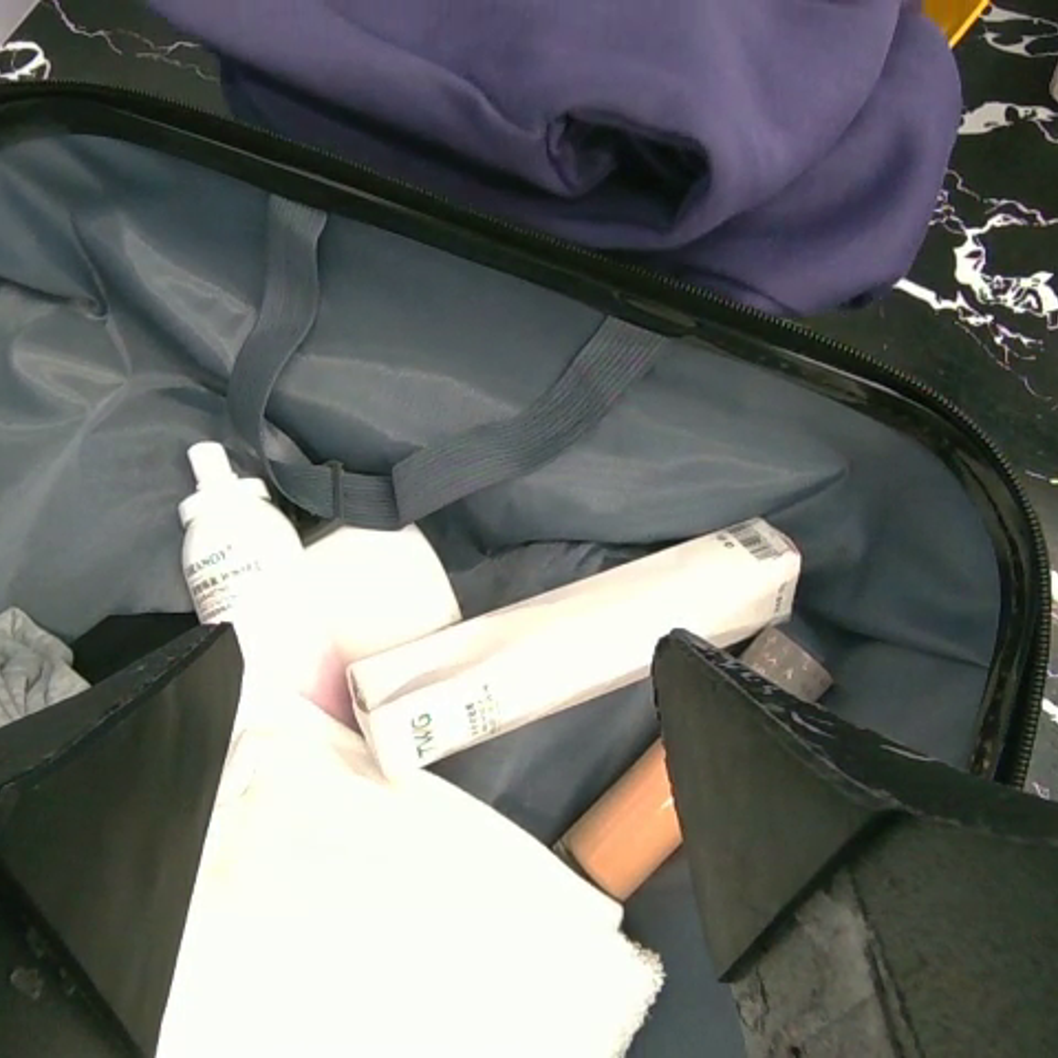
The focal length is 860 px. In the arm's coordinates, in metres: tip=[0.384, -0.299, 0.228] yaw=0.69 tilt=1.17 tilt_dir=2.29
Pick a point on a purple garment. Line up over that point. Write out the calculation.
Purple garment: at (754, 144)
Where the gripper would land: (476, 723)
Offset right in the picture ~ 0.080 m
Offset up in the picture ~ 0.145 m
Picture right, in the arm's axes = (cos(yaw), sin(yaw)) = (cos(0.69), sin(0.69)) = (0.771, 0.637)
Picture up, in the arm's axes = (-sin(yaw), cos(yaw)) = (-0.637, 0.771)
Move = offset right * picture right + offset up * picture up = 0.080 * (0.771, 0.637) + 0.145 * (-0.637, 0.771) = (-0.031, 0.163) m
Goal = tip + move = (0.384, -0.299) + (-0.031, 0.163) = (0.353, -0.136) m
Length of the move = sqrt((-0.031)**2 + 0.163**2) = 0.166 m
Lined up to begin with (within 0.02 m)? 0.166 >= 0.02, so no
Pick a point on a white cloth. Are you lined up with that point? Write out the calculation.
White cloth: at (378, 915)
Where the gripper would land: (476, 723)
Offset right in the picture ~ -0.033 m
Offset up in the picture ~ -0.060 m
Picture right, in the arm's axes = (cos(yaw), sin(yaw)) = (cos(0.69), sin(0.69)) = (0.771, 0.637)
Picture up, in the arm's axes = (-sin(yaw), cos(yaw)) = (-0.637, 0.771)
Move = offset right * picture right + offset up * picture up = -0.033 * (0.771, 0.637) + (-0.060) * (-0.637, 0.771) = (0.013, -0.067) m
Goal = tip + move = (0.384, -0.299) + (0.013, -0.067) = (0.397, -0.366) m
Length of the move = sqrt(0.013**2 + (-0.067)**2) = 0.068 m
Lined up (within 0.02 m)? 0.068 >= 0.02, so no
